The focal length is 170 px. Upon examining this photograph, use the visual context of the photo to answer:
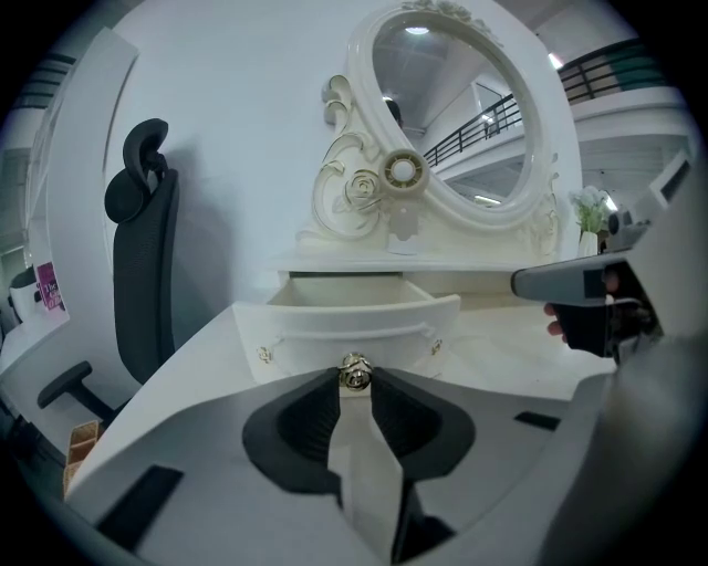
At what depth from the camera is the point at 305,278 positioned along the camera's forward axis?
0.19 m

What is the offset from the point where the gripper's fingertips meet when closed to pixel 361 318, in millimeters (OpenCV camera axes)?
(-4, -32, -7)

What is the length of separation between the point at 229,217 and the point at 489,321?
531 mm

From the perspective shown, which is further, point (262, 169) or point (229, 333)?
point (262, 169)

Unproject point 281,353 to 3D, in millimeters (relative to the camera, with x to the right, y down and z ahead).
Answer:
(-51, 48, 108)

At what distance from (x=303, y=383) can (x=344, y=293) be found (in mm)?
124

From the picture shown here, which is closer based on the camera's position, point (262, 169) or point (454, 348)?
point (454, 348)

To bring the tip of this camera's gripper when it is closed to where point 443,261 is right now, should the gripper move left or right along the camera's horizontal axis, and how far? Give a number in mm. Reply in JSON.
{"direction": "right", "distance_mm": 100}

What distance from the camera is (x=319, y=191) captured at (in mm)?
255

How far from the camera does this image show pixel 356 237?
0.29m

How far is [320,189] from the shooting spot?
254mm

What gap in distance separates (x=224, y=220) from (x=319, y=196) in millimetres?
226

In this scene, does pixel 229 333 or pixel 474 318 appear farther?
pixel 474 318

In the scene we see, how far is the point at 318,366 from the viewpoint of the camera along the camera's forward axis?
109 mm

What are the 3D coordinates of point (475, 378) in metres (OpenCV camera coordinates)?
(0.120, 0.093, 0.132)

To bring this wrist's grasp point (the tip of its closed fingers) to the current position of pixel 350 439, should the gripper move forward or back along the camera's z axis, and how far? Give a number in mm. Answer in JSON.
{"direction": "back", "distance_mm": 20}

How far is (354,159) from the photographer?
243 mm

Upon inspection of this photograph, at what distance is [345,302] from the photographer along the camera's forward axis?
0.639 ft

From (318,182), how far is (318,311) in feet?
0.79

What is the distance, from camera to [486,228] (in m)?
0.28

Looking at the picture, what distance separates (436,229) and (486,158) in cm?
364.8

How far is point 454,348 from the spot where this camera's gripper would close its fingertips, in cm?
13.1

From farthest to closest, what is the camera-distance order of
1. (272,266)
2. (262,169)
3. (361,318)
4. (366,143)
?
(262,169), (366,143), (272,266), (361,318)

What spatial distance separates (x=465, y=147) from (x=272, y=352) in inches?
178.39

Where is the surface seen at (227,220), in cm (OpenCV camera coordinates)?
(-27.2, -13.9, 29.5)

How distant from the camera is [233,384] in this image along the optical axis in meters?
0.12

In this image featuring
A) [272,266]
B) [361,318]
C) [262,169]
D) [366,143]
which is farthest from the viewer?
[262,169]
